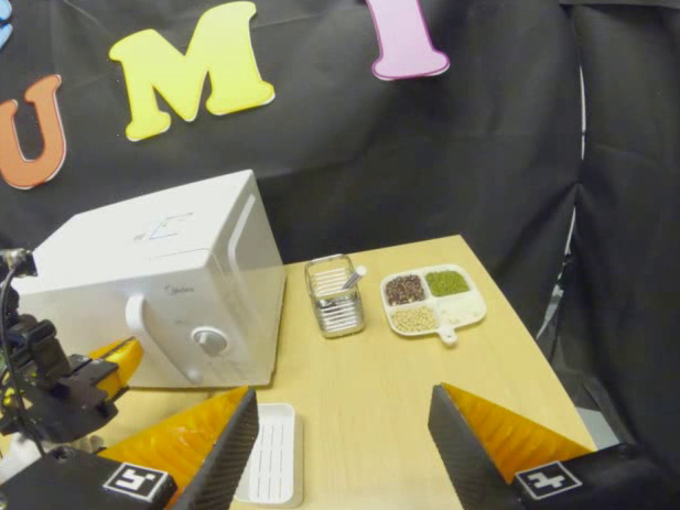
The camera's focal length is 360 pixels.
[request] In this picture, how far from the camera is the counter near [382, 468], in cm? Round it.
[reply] approx. 34 cm
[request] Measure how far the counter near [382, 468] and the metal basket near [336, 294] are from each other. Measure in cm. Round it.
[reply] approx. 31 cm
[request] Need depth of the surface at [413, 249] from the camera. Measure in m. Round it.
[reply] approx. 0.74 m
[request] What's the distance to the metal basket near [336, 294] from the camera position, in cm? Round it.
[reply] approx. 56 cm
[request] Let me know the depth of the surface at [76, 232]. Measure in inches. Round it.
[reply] approx. 20 in
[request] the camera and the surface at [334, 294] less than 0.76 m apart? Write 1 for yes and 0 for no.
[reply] 1
